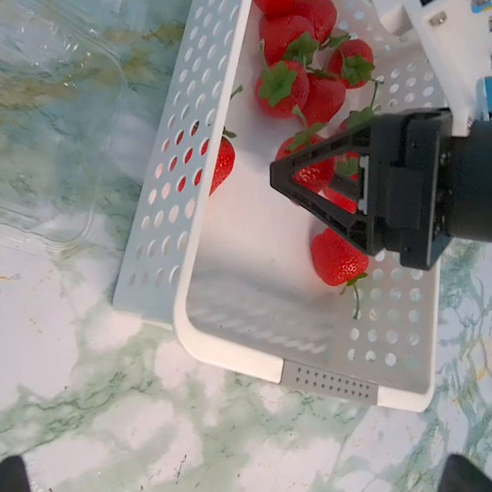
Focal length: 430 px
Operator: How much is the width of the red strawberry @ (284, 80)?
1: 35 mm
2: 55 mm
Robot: 1: 35 mm
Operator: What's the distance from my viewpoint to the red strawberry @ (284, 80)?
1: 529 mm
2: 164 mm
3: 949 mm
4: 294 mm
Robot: 4: 294 mm
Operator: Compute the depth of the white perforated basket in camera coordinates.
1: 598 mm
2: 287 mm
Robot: 2: 287 mm
